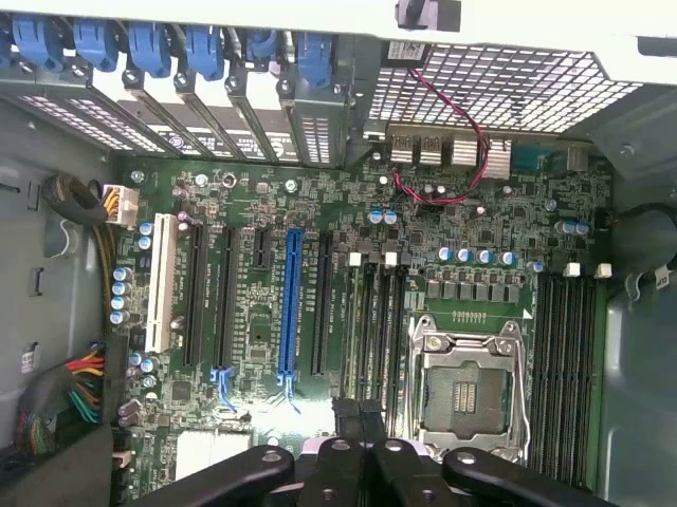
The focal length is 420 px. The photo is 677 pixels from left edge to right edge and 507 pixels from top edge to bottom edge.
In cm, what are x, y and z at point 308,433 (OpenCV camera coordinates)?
(-1.9, 11.2, 26.6)

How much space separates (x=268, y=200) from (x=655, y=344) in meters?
0.244

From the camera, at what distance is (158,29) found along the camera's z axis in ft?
0.478

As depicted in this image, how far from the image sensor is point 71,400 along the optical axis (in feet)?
0.739

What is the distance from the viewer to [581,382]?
26.8 centimetres

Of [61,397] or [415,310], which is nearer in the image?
[61,397]

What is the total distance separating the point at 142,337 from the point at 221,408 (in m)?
0.068

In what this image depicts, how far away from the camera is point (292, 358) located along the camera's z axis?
26.3 centimetres

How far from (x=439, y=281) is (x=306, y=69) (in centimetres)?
16.4

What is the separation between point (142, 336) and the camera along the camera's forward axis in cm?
26.2

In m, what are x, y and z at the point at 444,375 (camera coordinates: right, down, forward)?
(0.068, 0.075, 0.266)

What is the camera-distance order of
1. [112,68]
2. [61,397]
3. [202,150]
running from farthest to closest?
[202,150]
[61,397]
[112,68]

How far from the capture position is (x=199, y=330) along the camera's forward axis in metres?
0.266

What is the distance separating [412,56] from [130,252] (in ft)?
0.705

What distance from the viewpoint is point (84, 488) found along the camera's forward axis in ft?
0.708

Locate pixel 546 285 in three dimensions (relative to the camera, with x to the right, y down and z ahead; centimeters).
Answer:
(13.4, 1.8, 26.6)

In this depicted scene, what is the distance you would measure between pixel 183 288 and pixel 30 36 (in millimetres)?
157

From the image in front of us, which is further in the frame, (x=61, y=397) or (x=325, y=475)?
(x=61, y=397)

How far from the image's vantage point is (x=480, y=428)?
0.265m

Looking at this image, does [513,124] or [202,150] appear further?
[202,150]

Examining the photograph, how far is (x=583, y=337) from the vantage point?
268 mm

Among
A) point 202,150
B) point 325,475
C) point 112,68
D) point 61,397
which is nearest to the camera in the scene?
point 325,475

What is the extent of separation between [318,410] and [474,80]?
20.7cm
